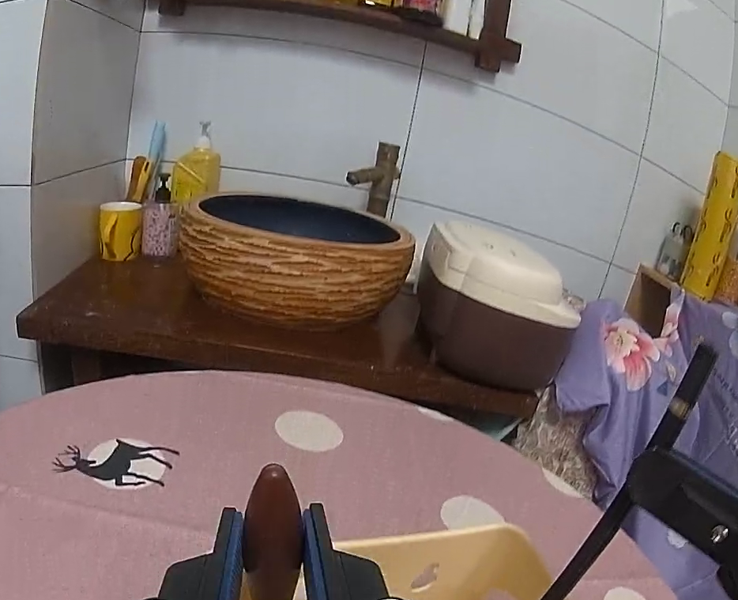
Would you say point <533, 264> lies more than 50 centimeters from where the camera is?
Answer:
Yes
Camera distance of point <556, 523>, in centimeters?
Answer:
44 centimeters
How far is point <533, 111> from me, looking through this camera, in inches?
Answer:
40 inches
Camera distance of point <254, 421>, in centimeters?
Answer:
48 centimeters
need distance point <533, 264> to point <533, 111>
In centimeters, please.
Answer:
56 centimeters
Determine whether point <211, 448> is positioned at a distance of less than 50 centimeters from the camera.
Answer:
Yes
